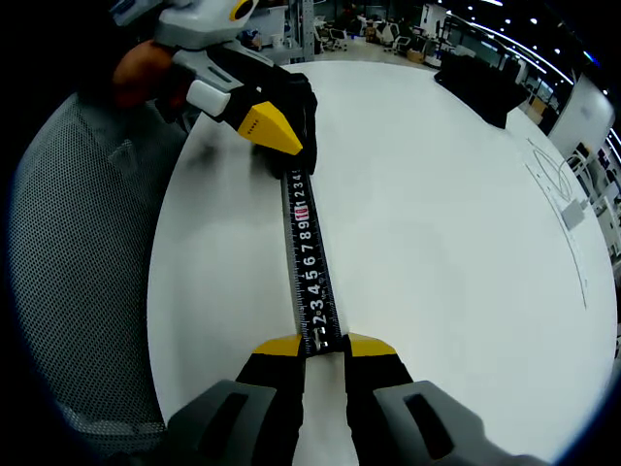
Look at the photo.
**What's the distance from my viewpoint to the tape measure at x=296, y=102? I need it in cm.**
13.6 cm

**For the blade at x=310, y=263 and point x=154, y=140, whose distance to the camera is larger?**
point x=154, y=140

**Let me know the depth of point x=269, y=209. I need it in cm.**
17.2 cm

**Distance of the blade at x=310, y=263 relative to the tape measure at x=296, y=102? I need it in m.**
0.124 m

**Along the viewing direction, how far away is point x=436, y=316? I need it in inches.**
5.0 in

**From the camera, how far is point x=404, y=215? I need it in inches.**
6.6 in

